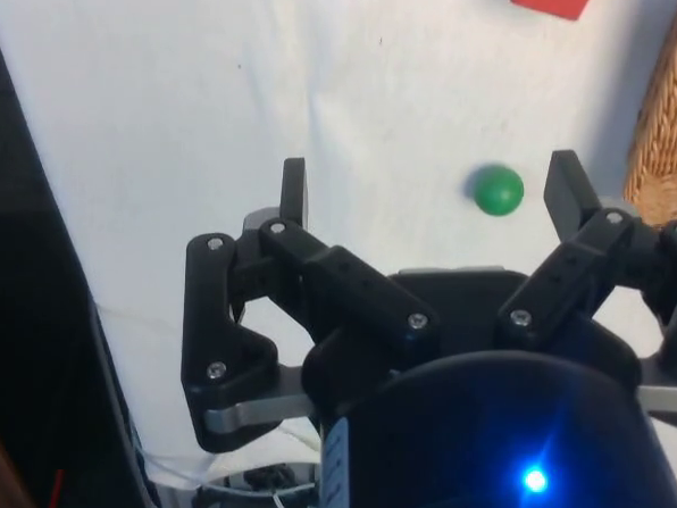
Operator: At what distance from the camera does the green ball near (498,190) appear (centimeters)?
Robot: 59.4 cm
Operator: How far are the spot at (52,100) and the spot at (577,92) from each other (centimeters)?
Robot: 42.7 cm
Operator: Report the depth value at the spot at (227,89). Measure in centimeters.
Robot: 55.9 cm
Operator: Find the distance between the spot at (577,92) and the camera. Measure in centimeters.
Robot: 57.2 cm
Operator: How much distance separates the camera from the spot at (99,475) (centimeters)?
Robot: 114.0 cm
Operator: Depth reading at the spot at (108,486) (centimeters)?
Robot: 112.7 cm
